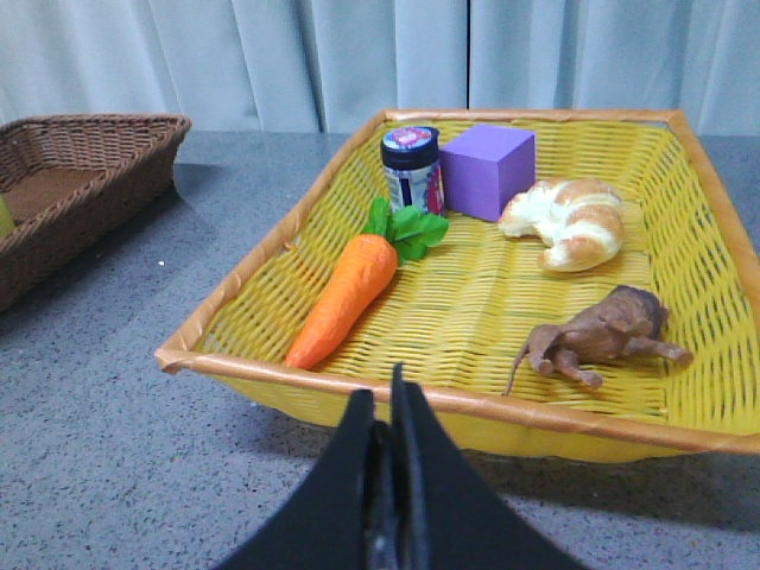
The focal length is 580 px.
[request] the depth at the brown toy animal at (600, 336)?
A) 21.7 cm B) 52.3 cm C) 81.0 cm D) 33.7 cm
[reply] D
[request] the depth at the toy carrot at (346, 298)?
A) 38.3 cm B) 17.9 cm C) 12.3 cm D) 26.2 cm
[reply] A
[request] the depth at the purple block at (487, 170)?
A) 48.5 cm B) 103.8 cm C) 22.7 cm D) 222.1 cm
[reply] A
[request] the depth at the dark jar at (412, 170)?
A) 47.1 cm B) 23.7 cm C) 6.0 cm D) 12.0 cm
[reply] A
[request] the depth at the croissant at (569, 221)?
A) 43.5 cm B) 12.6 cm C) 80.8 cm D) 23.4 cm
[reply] A
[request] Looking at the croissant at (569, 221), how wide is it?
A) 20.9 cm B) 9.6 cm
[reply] B
